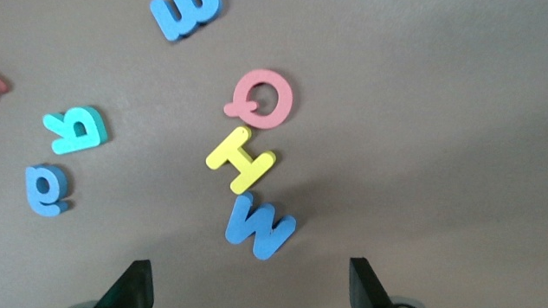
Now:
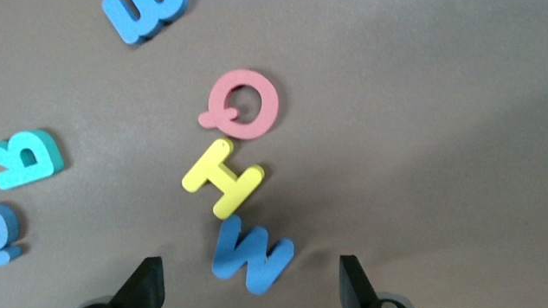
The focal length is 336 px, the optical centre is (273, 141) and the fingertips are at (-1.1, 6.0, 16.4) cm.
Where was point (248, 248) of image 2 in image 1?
[257, 220]
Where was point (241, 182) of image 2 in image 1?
[255, 165]
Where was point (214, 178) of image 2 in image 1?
[233, 159]
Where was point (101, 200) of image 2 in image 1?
[136, 170]
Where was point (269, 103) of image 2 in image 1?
[284, 99]
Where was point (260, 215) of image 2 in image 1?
[269, 193]
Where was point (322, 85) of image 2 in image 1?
[331, 87]
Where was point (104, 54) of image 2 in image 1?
[148, 47]
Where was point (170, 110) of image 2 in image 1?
[200, 98]
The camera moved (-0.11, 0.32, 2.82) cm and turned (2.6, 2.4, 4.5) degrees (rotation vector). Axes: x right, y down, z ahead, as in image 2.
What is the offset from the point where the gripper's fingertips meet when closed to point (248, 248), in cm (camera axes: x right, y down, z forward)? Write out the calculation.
Same point in image 1: (257, 220)
Lens distortion: small
Corrected for the turn = (257, 220) rotated by (-2.6, -2.4, -4.5) degrees = (250, 238)
Parallax in y = 238 − 248 = -10 px
Pixels from centre = 238 − 141 = 97 px
Depth = (focal length × move down − pixels from centre × move ahead) / parallax = (336 × 0.32 − 97 × 2.82) / (-10) = (107.52 − 273.54) / (-10) = -166.02 / (-10) = 16.6 cm
Right of the camera = (x − centre x) × depth / focal length = (248 − 273) × 16.6 / 336 = -1.2 cm
Down from the camera = (y − centre y) × depth / focal length = (248 − 141) × 16.6 / 336 = 5.3 cm
Offset = (right, down, depth) − fingertips = (-1.2, 5.3, 16.6) − (-1.1, 6.0, 16.4) = (-0.1, -0.7, 0.2) cm
Between the fingers? yes
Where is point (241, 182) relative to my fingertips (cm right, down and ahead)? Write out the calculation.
Same point in image 1: (255, 165)
Lens distortion: small
Corrected for the turn = (255, 165) rotated by (-2.6, -2.4, -4.5) degrees = (243, 182)
Parallax in x = 243 − 241 = 2 px, too small to triangulate
Estimated depth ≈ 16.0 cm
Right of the camera = (x − centre x) × depth / focal length = (241 − 273) × 16.0 / 336 = -1.5 cm
Down from the camera = (y − centre y) × depth / focal length = (182 − 141) × 16.0 / 336 = 2.0 cm
Offset = (right, down, depth) − fingertips = (-1.5, 2.0, 16.0) − (-1.1, 6.0, 16.4) = (-0.4, -4.0, -0.4) cm
Between the fingers? no
